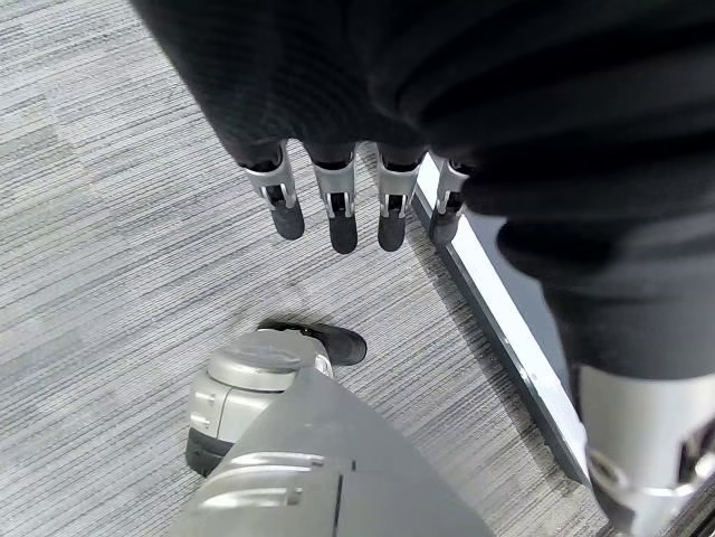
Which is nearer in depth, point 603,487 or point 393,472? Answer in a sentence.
Between point 603,487 and point 393,472, the one closer to the camera is point 603,487.
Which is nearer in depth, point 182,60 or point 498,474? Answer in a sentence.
Between point 182,60 and point 498,474, the one closer to the camera is point 182,60.
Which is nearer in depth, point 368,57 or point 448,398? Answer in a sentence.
Between point 368,57 and point 448,398, the one closer to the camera is point 368,57.
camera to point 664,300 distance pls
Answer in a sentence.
The camera's distance to point 664,300 comes out to 5.6 cm.
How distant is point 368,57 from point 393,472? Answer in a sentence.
Between point 393,472 and point 368,57, the distance is 14.8 cm.
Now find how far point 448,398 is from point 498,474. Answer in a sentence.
The distance of point 498,474 from point 448,398 is about 15.3 cm.
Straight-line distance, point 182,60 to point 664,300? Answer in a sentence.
The estimated distance from point 664,300 to point 182,60 is 9.5 cm.
